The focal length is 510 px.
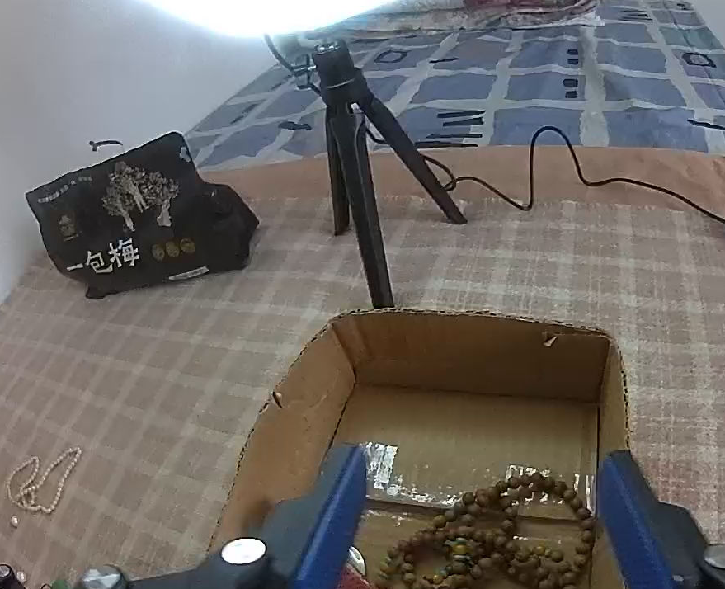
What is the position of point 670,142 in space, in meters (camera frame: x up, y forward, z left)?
(0.184, 0.488, -0.345)

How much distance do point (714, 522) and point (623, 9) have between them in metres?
1.255

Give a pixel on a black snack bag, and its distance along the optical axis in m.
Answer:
(143, 219), 0.461 m

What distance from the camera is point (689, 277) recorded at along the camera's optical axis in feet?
1.053

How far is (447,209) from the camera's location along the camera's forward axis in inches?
17.27

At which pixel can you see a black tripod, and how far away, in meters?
[354, 145], 0.346 meters

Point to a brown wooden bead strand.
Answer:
(498, 574)

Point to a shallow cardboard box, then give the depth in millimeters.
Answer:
(618, 409), 210 millimeters

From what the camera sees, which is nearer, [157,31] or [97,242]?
[97,242]

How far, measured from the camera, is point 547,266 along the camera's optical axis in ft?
1.222

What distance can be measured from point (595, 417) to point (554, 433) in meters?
0.026

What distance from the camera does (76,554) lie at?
0.296 meters

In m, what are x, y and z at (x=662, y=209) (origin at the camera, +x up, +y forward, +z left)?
(0.079, 0.384, -0.258)

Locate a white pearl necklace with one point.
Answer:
(44,479)

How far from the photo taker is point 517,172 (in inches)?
18.91

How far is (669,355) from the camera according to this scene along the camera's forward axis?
0.280 meters

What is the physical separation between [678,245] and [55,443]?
1.836ft

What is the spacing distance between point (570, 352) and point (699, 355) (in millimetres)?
108

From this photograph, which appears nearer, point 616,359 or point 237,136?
point 616,359

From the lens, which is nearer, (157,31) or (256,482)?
(256,482)

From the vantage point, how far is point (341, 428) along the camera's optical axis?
305 mm

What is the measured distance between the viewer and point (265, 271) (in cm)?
46.6
